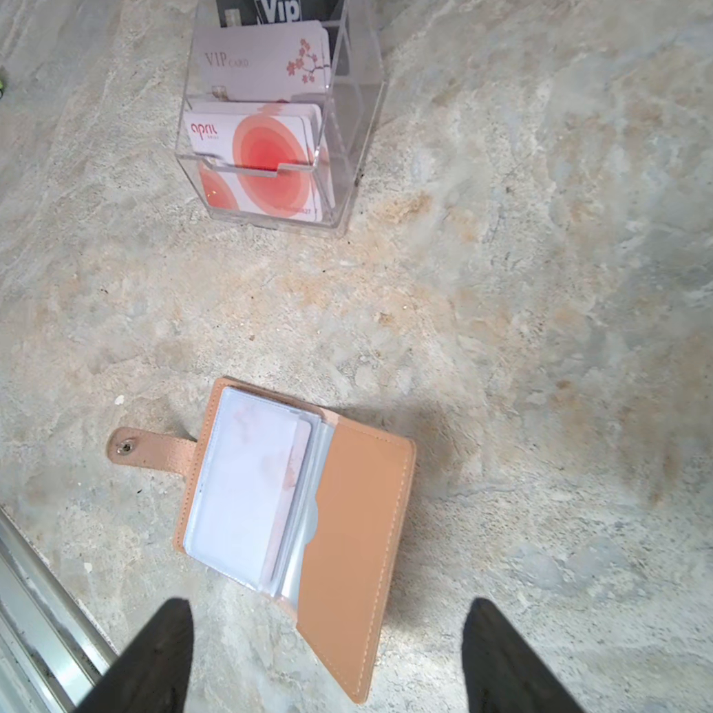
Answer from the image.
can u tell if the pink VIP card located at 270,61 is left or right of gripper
Left
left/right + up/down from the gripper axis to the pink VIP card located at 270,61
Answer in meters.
Left by 0.030 metres / up by 0.109 metres
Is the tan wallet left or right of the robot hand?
Right
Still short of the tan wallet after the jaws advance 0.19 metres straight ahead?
No
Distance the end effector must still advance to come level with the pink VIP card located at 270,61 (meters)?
About 0.229 metres
